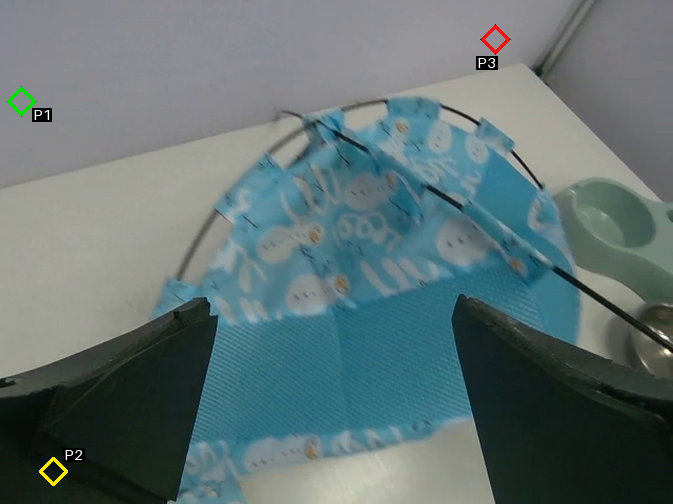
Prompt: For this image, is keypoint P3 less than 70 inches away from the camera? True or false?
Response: true

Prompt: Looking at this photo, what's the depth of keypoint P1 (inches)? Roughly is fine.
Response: 18 inches

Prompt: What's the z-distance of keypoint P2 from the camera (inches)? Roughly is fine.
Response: 3 inches

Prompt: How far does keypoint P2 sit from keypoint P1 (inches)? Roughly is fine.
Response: 21 inches

